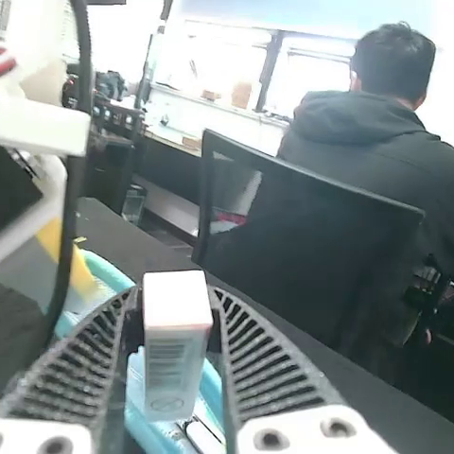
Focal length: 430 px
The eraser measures 1.7 centimetres across.
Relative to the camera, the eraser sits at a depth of 11.8 centimetres.
